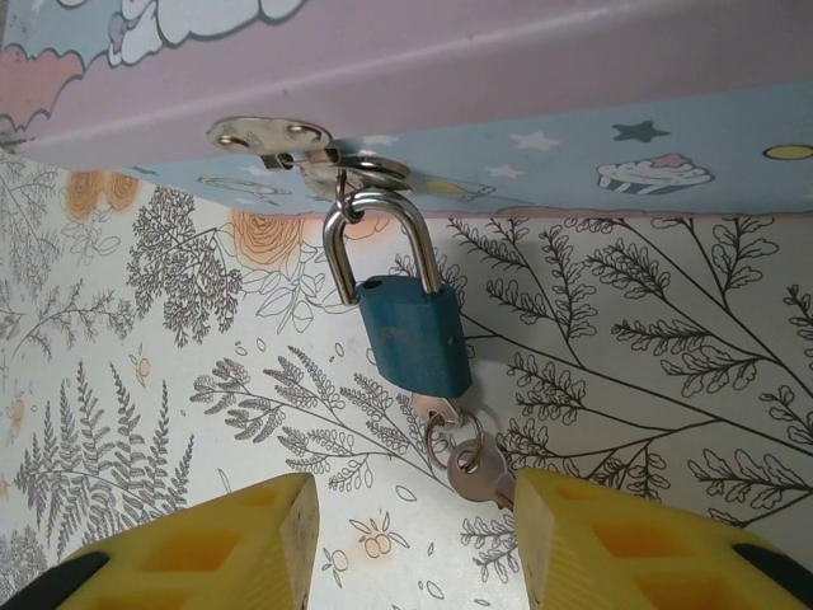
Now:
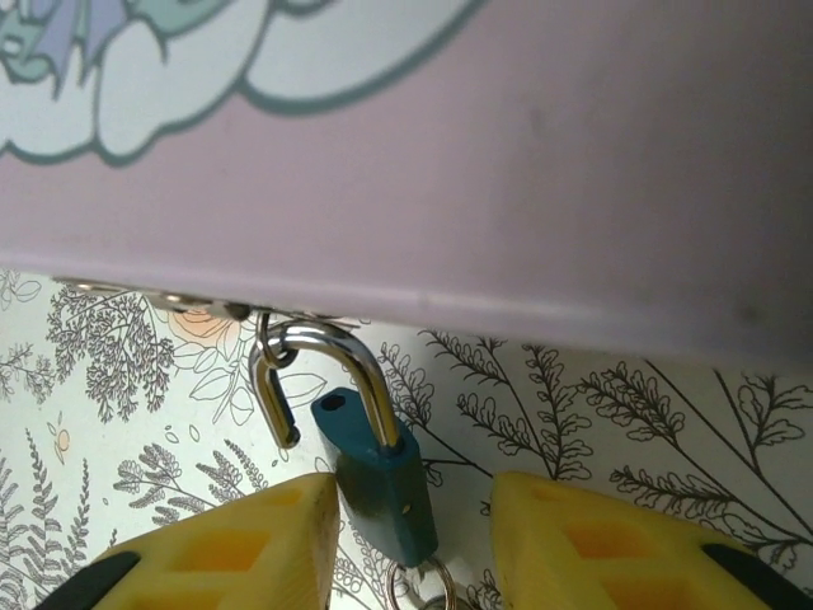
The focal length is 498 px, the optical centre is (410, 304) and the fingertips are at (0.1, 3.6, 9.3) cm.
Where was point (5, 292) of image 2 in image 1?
[88, 250]
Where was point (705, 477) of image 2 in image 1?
[687, 319]
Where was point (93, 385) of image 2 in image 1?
[169, 317]
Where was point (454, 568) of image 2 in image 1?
[484, 420]
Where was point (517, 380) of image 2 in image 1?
[535, 263]
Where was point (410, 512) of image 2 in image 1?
[453, 345]
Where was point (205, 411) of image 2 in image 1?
[270, 325]
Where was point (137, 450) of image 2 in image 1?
[211, 366]
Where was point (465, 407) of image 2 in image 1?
[493, 290]
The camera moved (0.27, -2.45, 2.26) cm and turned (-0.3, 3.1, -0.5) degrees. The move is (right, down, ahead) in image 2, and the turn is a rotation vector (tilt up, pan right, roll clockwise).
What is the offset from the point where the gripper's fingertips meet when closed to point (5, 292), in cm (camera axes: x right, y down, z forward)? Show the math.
Match in image 1: (88, 250)
Lens distortion: small
Corrected for the turn = (88, 250) rotated by (0.3, -3.1, 0.5) degrees = (49, 242)
Disparity in y = 242 - 292 = -50 px
Pixels from centre = 242 - 304 = -62 px
Depth = (focal length * move down - pixels from centre * move ahead) / disparity = (498 * (-2.45) - (-62) * 2.26) / (-50) = (-1220.1 - (-140.12)) / (-50) = -1079.98 / (-50) = 21.6 cm
Right of the camera ~ -17.8 cm
Down from the camera ~ -0.5 cm
From the fingertips = (right, down, depth) - fingertips = (-17.8, -0.5, 21.6) - (0.1, 3.6, 9.3) = (-17.9, -4.1, 12.3) cm
If I closed now, would that point be between the fingertips? no
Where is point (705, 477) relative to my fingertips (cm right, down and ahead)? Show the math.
Match in image 1: (687, 319)
Lens distortion: small
Corrected for the turn = (687, 319) rotated by (0.3, -3.1, 0.5) degrees = (653, 318)
Disparity in y = 318 - 477 = -159 px
Pixels from centre = 318 - 304 = 14 px
Depth = (focal length * move down - pixels from centre * move ahead) / disparity = (498 * (-2.45) - 14 * 2.26) / (-159) = (-1220.1 - 31.64) / (-159) = -1251.74 / (-159) = 7.9 cm
Right of the camera = (x - centre x) * depth / focal length = (705 - 410) * 7.9 / 498 = 4.7 cm
Down from the camera = (y - centre y) * depth / focal length = (477 - 304) * 7.9 / 498 = 2.7 cm
From the fingertips = (right, down, depth) - fingertips = (4.7, 2.7, 7.9) - (0.1, 3.6, 9.3) = (4.6, -0.9, -1.4) cm
If I closed now, would that point be between the fingertips? maybe
